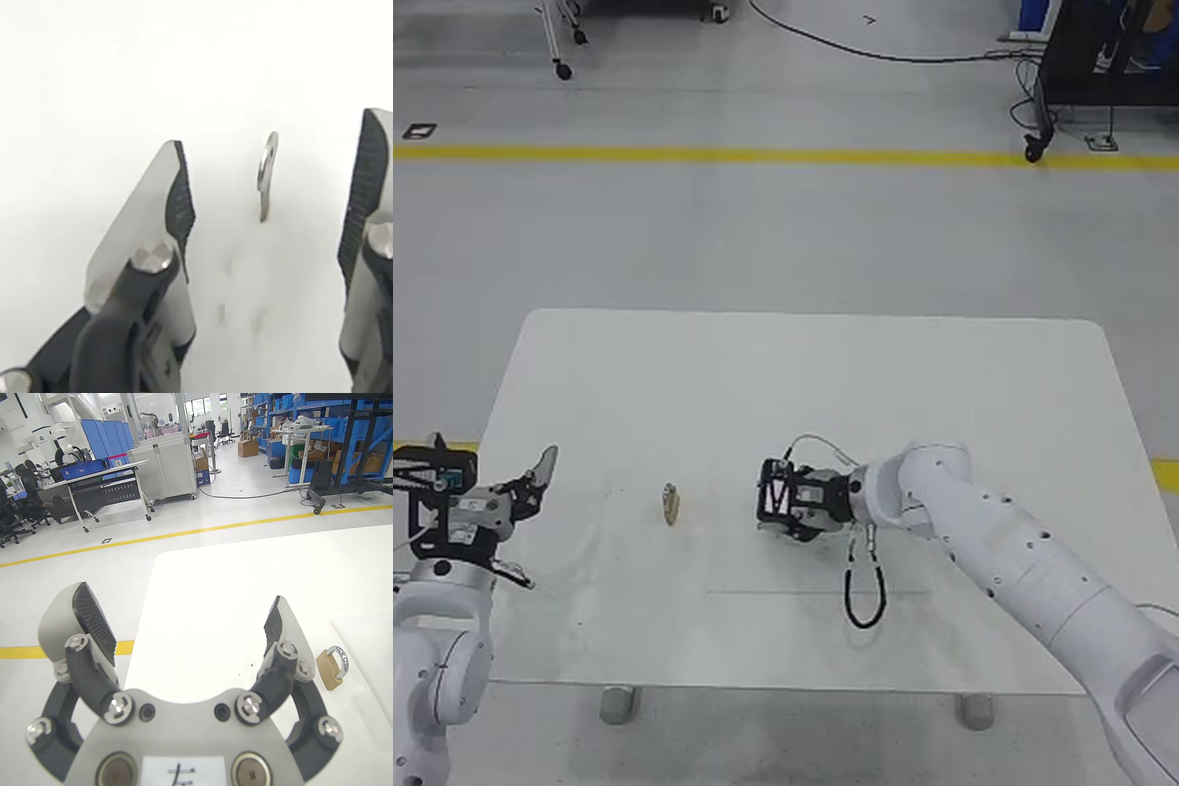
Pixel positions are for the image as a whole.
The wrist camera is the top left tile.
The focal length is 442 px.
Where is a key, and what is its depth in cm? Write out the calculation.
Position in the image: (267, 175)
Edge pixels: (259, 222), (271, 132)
Size in the image = sqrt((271 - 259)^2 + (222 - 132)^2) = 91 px
Physical size ≈ 3.2 cm
Distance = focal length * physical size / size in the image = 442 * 3.2 / 91 = 15.5 cm
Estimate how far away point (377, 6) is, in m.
0.179
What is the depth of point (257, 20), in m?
0.170
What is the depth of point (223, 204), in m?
0.152
